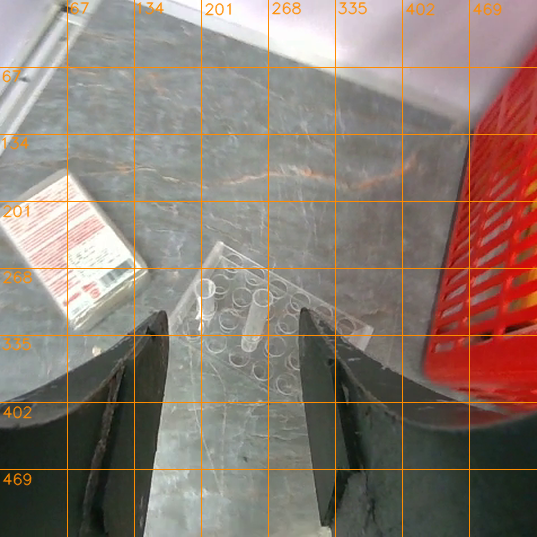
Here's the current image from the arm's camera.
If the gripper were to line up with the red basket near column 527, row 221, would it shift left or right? Right.
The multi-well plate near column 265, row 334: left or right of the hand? Right.
